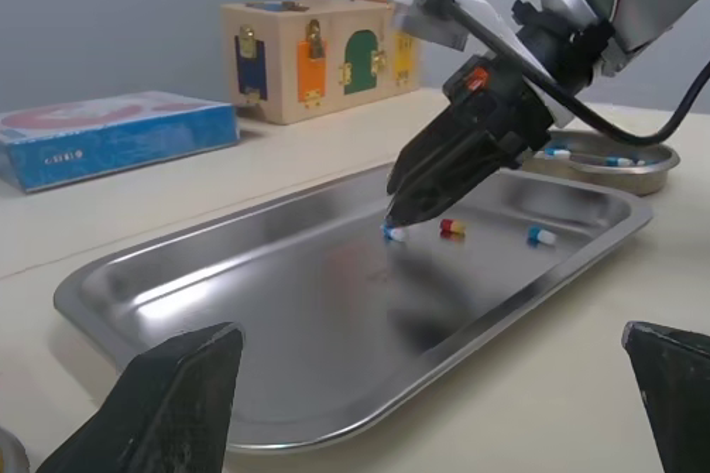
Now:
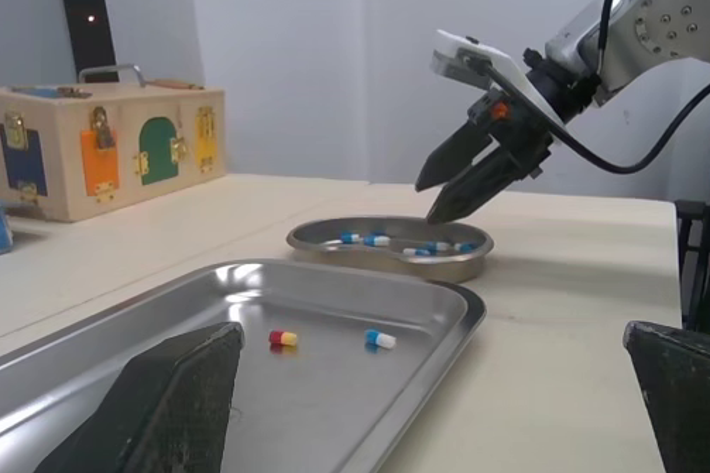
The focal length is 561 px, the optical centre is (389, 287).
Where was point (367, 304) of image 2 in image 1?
[534, 205]
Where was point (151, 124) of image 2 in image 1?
[357, 37]
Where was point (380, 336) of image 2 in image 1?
[542, 233]
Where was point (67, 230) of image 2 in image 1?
[280, 131]
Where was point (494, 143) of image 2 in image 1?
moved
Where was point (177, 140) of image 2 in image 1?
[377, 53]
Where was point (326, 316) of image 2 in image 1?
[494, 214]
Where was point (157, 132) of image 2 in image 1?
[361, 44]
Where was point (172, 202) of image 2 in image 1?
[369, 111]
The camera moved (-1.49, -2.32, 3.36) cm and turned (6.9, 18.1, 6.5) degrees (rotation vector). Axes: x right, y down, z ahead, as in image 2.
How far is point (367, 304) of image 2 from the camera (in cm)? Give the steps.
In image 1: (534, 205)
Lens distortion: small
Without the rotation = (534, 205) rotated by (-6.9, -18.1, -6.5) degrees = (347, 270)
Disparity in y = 270 − 304 = -34 px
Pixels from centre = 270 − 287 = -17 px
Depth = (focal length × move down − pixels from centre × move ahead) ÷ disparity = (561 × (-2.32) − (-17) × 3.36) ÷ (-34) = (-1301.52 − (-57.12)) ÷ (-34) = -1244.4 ÷ (-34) = 36.6 cm
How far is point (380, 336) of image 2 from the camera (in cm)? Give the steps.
In image 1: (542, 233)
Lens distortion: small
Without the rotation = (542, 233) rotated by (-6.9, -18.1, -6.5) degrees = (358, 295)
Disparity in y = 295 − 336 = -41 px
Pixels from centre = 295 − 287 = 8 px
Depth = (focal length × move down − pixels from centre × move ahead) ÷ disparity = (561 × (-2.32) − 8 × 3.36) ÷ (-41) = (-1301.52 − 26.88) ÷ (-41) = -1328.4 ÷ (-41) = 32.4 cm
